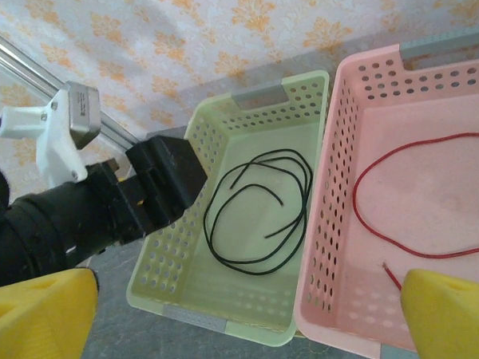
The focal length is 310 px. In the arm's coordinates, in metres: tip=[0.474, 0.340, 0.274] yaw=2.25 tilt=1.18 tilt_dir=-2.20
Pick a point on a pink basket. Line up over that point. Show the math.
Pink basket: at (430, 197)
Going straight down, the gripper lands at: (379, 348)
Error right in the picture: about 0.065 m
Error up in the picture: about 0.136 m
Picture right, in the arm's axes = (cos(yaw), sin(yaw)) = (cos(2.25), sin(2.25)) = (-0.628, 0.778)
Picture up, in the arm's axes = (-sin(yaw), cos(yaw)) = (-0.778, -0.628)
Move = error right * picture right + error up * picture up = 0.065 * (-0.628, 0.778) + 0.136 * (-0.778, -0.628) = (-0.147, -0.035) m
Target = tip + move = (0.474, 0.340) + (-0.147, -0.035) = (0.327, 0.305) m
Length of the move = sqrt((-0.147)^2 + (-0.035)^2) = 0.151 m
Already lined up (within 0.02 m)? 0.151 >= 0.02, so no
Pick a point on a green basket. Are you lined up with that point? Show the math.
Green basket: at (178, 282)
Going straight down, the gripper lands at: (379, 348)
Error right in the picture: about -0.245 m
Error up in the picture: about 0.098 m
Picture right, in the arm's axes = (cos(yaw), sin(yaw)) = (cos(2.25), sin(2.25)) = (-0.628, 0.778)
Picture up, in the arm's axes = (-sin(yaw), cos(yaw)) = (-0.778, -0.628)
Move = error right * picture right + error up * picture up = -0.245 * (-0.628, 0.778) + 0.098 * (-0.778, -0.628) = (0.078, -0.252) m
Target = tip + move = (0.474, 0.340) + (0.078, -0.252) = (0.552, 0.088) m
Length of the move = sqrt(0.078^2 + (-0.252)^2) = 0.264 m
Lined up (within 0.02 m)? 0.264 >= 0.02, so no
